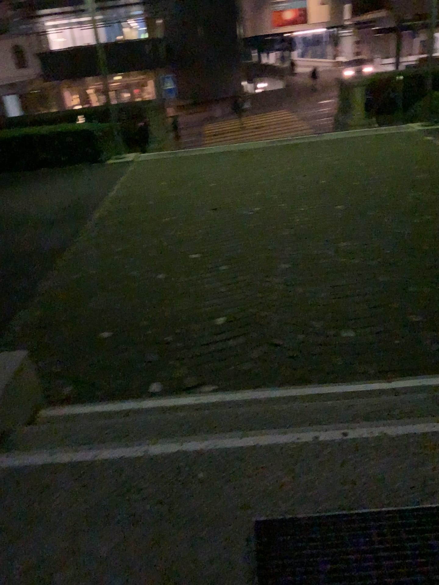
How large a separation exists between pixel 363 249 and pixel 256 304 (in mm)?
1360

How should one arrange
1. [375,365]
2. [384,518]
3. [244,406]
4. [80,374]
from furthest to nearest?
1. [80,374]
2. [375,365]
3. [244,406]
4. [384,518]

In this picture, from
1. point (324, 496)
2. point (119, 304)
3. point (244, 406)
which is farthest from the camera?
point (119, 304)

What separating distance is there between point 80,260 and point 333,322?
2773 mm

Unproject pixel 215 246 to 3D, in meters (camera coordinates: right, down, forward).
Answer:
(-0.04, -0.40, 4.89)

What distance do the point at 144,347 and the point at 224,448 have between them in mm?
1605

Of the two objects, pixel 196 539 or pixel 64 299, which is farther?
pixel 64 299

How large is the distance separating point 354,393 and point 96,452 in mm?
1230

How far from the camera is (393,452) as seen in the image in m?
1.73

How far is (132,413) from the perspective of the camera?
239 centimetres

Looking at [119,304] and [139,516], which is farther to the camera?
[119,304]

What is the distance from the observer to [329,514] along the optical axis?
59.7 inches

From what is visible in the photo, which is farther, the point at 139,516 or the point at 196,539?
the point at 139,516

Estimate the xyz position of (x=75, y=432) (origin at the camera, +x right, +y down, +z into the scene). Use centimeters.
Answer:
(-65, 67, 222)

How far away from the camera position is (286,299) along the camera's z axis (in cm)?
374

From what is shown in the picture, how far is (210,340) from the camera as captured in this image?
332 cm

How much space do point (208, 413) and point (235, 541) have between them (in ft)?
2.67

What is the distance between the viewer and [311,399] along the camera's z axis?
2.37 meters

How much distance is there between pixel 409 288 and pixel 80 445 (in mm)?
2670

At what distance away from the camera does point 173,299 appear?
3949 millimetres

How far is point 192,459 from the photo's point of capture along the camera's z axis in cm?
181

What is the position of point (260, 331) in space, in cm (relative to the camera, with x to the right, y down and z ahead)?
(29, 31, 335)

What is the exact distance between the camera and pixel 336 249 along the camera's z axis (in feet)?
14.9
